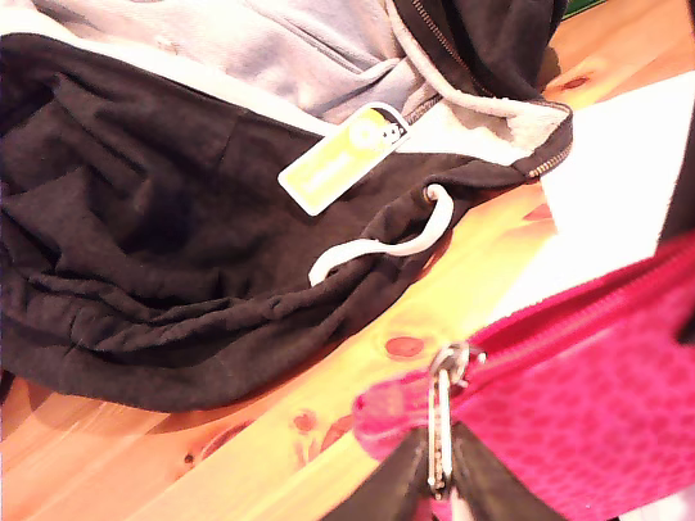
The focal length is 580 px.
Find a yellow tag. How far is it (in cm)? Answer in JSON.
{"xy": [375, 128], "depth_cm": 41.6}
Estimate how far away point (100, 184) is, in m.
0.348
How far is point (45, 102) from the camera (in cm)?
36.3
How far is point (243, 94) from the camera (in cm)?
37.8
